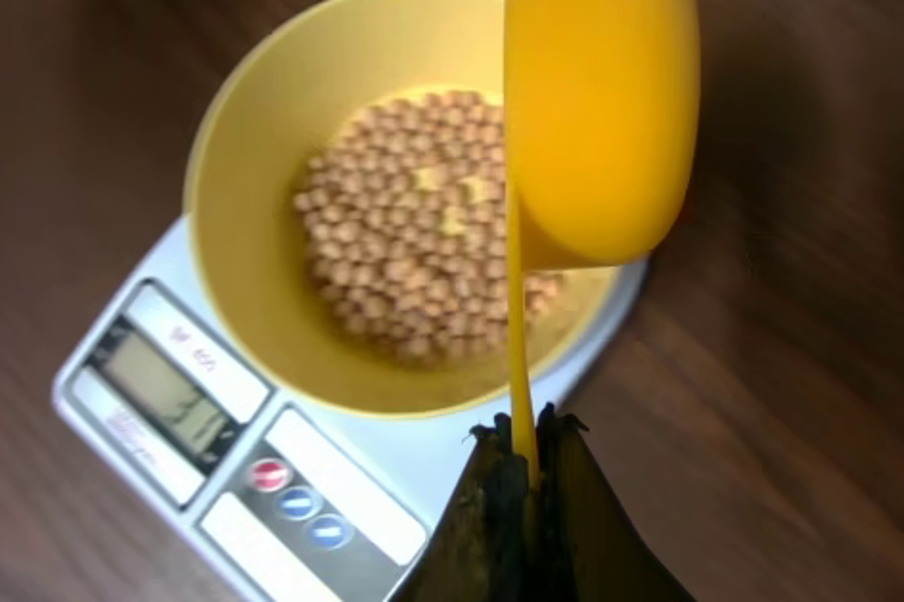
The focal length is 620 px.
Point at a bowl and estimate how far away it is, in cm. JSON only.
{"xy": [259, 123], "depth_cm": 18.2}
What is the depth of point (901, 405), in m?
0.222
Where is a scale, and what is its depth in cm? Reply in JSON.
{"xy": [316, 468], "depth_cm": 21.2}
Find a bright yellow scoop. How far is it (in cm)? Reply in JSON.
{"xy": [598, 85], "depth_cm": 9.5}
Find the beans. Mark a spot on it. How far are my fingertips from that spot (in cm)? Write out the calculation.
Where the fingertips would meet: pixel (509, 482), depth ~ 9.5 cm
Beans: pixel (412, 248), depth ~ 19.4 cm
Forward = object depth - fingertip depth = 19.4 - 9.5 = 9.9 cm
Right of the fingertips ~ -3.0 cm
Down from the fingertips ~ -3.7 cm
Straight-line distance = sqrt(forward**2 + right**2 + down**2) = sqrt(9.9**2 + (-3.0)**2 + (-3.7)**2) = 11.0 cm
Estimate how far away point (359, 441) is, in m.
0.211
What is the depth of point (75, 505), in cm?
23.6
